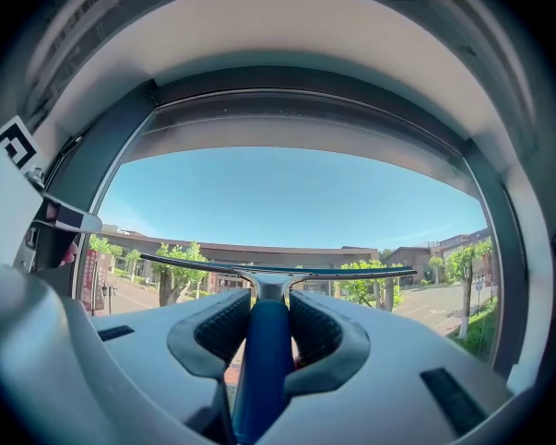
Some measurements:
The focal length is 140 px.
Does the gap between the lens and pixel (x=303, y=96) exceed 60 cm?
no
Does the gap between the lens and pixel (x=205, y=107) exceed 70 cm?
no
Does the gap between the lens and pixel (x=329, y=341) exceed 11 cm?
no
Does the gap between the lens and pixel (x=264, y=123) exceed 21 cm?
yes
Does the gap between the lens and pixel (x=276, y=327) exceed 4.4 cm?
yes
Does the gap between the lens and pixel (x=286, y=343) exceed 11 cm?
no
